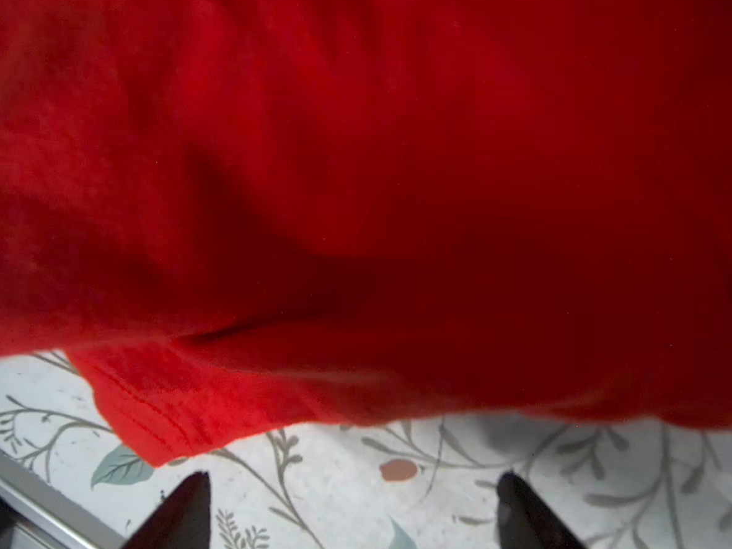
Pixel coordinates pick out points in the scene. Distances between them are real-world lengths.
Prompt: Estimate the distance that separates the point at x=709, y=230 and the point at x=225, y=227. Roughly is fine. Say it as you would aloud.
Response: Nine centimetres.

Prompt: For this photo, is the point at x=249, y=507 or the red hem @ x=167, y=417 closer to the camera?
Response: The red hem @ x=167, y=417.

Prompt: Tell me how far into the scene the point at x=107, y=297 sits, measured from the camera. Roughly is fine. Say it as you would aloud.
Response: Seven centimetres.

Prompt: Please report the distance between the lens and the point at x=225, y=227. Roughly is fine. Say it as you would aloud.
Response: Seven centimetres.

